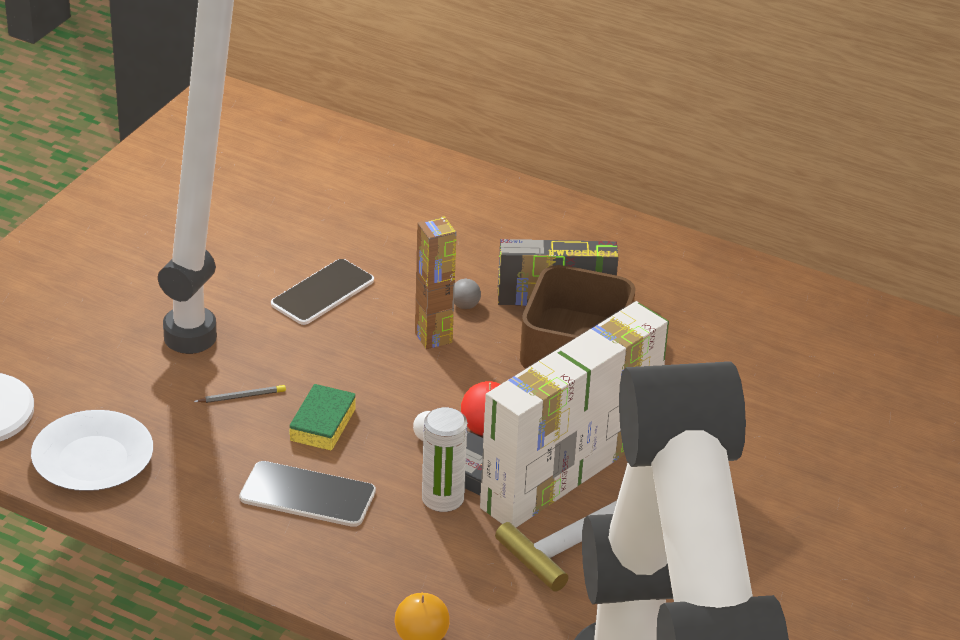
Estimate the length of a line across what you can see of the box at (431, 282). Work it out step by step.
Physical span ≈ 5.1 cm
Edge pixels: (416, 282), (454, 283)
Span in pixels = √((454 - 416)² + (283 - 282)²) = 38 px
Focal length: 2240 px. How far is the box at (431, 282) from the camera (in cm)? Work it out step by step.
Depth = focal length × physical span / span in pixels = 2240 × 5.1 / 38 = 300.6 cm
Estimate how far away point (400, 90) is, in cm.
342.5
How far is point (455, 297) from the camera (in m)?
3.11
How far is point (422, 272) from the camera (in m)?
3.00
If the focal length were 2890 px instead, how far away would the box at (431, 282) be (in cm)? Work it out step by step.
Depth = focal length × physical span / span in pixels = 2890 × 5.1 / 38 = 387.9 cm
